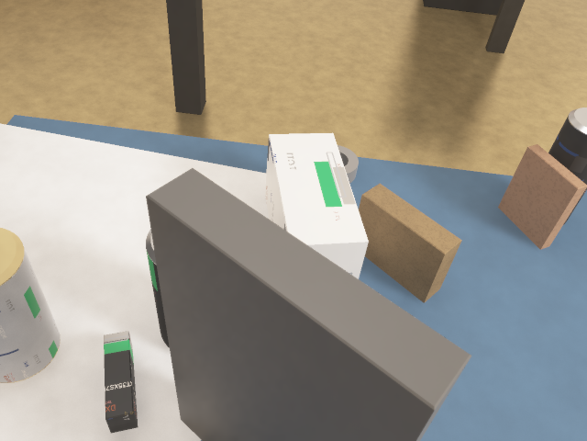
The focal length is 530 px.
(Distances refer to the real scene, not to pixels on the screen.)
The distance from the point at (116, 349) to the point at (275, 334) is 24.5 centimetres.
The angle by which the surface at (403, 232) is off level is 90 deg.
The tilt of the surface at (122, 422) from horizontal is 90 deg.
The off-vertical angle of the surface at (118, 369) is 90 deg.
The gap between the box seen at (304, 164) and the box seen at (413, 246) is 1.4 centimetres.
